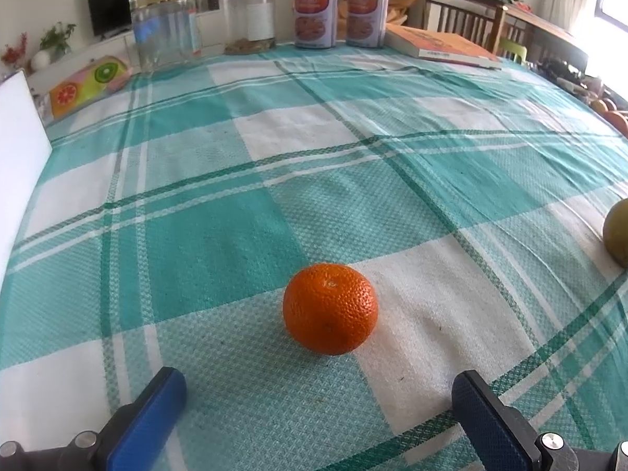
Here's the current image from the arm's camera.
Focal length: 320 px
### Please check if the mandarin orange's width goes beyond 1 cm.
Options: Yes | No
Yes

### Tell me how far it is between the book @ (441, 45) and the mandarin orange @ (330, 308).
Options: 105.9 cm | 13.4 cm | 26.7 cm | 53.2 cm
53.2 cm

### Checking: how far is the tabletop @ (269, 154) from my camera right now?
Options: 36.2 cm | 65.9 cm | 10.9 cm | 19.9 cm
19.9 cm

